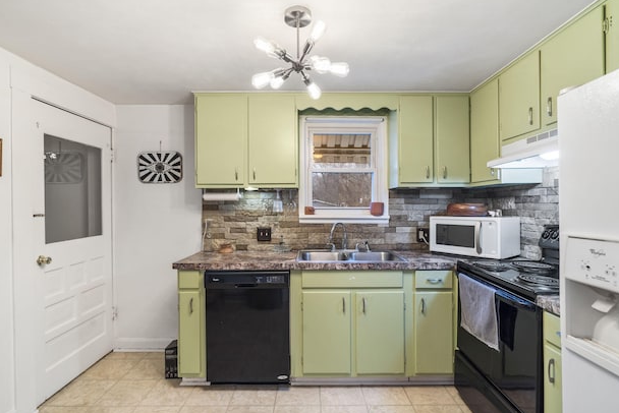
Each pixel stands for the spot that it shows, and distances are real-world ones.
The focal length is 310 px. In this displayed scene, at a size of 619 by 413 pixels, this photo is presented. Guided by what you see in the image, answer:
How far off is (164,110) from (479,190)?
302 centimetres

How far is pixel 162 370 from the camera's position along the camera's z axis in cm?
250

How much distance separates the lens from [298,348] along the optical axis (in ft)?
7.38

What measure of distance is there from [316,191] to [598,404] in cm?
226

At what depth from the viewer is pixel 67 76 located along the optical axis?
7.32ft

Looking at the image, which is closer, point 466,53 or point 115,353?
point 466,53

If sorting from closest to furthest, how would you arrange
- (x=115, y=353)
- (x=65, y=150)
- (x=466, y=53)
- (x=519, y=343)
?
(x=519, y=343) → (x=466, y=53) → (x=65, y=150) → (x=115, y=353)

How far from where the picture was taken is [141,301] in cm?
287

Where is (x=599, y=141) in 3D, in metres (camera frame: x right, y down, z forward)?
(0.91, -0.20, 0.97)

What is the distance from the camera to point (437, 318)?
7.43 feet

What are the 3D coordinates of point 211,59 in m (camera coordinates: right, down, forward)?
(-0.64, -0.96, 1.99)

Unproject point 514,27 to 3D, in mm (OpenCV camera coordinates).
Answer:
(1113, -971, 1677)

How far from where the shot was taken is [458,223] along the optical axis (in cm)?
239

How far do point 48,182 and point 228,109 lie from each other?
55.0 inches

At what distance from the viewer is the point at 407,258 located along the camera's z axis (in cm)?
239

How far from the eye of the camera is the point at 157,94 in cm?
260

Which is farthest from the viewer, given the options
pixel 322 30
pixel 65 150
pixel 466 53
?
pixel 65 150

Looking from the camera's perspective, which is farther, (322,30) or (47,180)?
(47,180)

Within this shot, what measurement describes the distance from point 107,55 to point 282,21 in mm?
1182

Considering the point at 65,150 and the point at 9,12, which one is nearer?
the point at 9,12

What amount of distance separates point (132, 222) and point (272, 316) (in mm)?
1655

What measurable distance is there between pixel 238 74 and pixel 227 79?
138mm

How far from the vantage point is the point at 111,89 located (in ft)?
8.14
